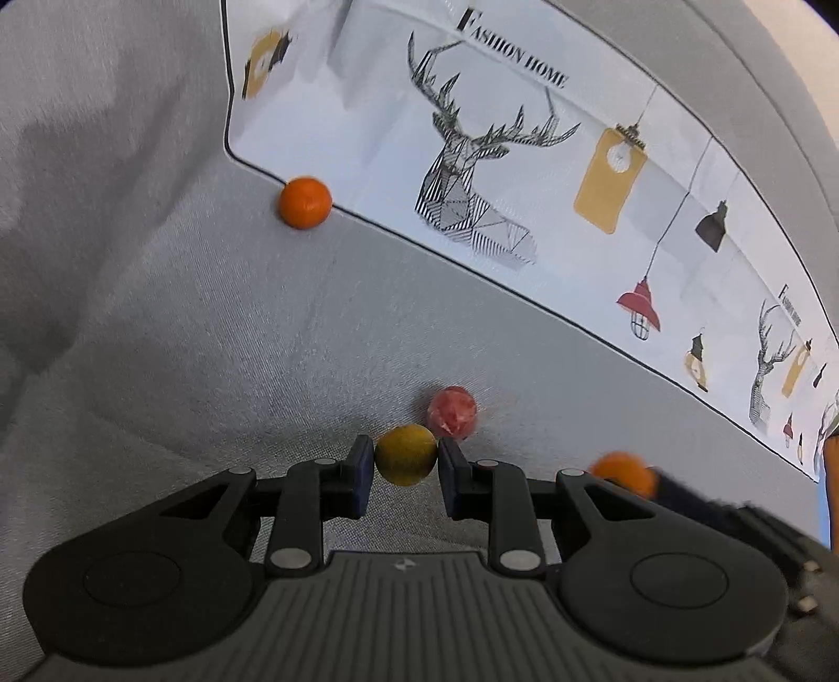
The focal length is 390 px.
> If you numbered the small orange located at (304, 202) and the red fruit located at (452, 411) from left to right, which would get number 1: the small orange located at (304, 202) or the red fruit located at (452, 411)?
The small orange.
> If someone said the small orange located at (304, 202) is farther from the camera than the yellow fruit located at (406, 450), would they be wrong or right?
Right.
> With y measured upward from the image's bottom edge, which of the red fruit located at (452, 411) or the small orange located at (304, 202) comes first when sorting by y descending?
The small orange.
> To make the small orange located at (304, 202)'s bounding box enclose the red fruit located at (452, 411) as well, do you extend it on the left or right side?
Right.
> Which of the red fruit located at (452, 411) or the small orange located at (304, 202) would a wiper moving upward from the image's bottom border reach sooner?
The red fruit.
